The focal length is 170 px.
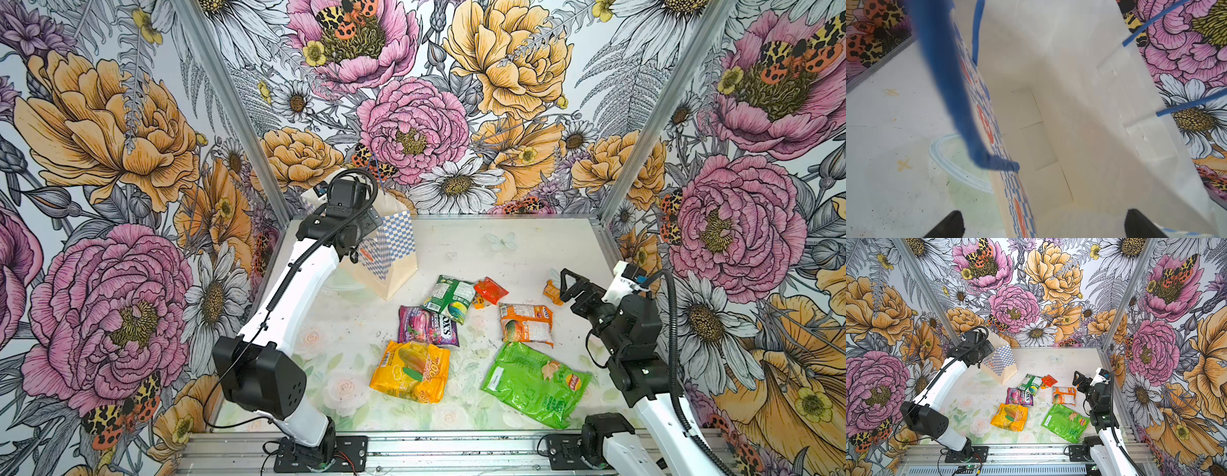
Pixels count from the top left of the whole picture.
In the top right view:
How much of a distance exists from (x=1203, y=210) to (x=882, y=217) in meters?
0.423

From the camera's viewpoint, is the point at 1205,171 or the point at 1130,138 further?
the point at 1205,171

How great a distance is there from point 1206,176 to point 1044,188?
523mm

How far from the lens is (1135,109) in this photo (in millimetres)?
183

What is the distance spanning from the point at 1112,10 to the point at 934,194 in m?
0.379

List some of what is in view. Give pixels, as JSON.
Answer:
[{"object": "blue cord handle", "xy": [954, 80]}]

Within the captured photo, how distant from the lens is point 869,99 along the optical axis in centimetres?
33.9

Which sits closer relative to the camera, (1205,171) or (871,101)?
(871,101)

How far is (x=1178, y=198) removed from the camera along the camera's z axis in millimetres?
157

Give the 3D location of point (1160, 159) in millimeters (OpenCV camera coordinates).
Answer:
(126, 38, 169)

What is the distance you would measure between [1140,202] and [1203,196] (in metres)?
0.073

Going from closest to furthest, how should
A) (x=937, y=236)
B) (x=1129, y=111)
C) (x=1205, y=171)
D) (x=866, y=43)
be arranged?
1. (x=937, y=236)
2. (x=1129, y=111)
3. (x=866, y=43)
4. (x=1205, y=171)

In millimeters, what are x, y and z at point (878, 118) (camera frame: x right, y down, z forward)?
(-287, 0, 333)

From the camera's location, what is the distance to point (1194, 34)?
0.277 metres

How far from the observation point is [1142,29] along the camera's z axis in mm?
312

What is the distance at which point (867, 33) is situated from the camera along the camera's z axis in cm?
35.5

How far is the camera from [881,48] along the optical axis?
0.398m

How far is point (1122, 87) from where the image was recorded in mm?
193
